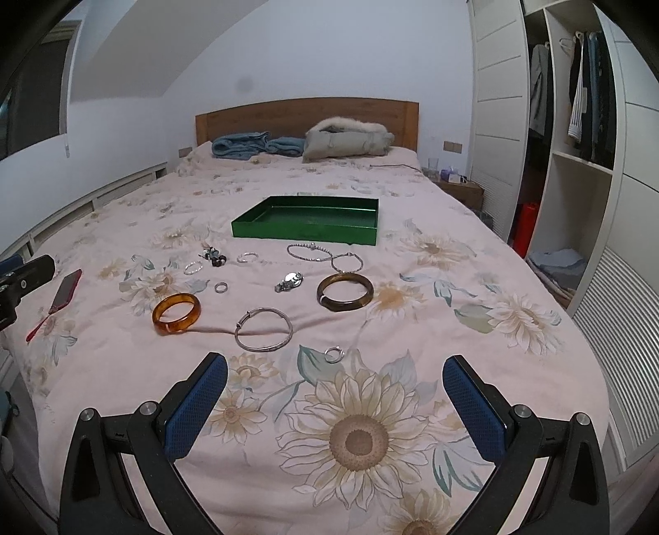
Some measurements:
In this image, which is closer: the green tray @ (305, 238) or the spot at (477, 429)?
spot at (477, 429)
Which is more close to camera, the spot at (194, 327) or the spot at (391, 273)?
spot at (194, 327)
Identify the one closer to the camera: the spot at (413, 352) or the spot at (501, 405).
spot at (501, 405)
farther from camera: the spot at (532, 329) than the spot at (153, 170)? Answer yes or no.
no
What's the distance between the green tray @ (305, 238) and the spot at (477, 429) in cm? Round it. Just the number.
45
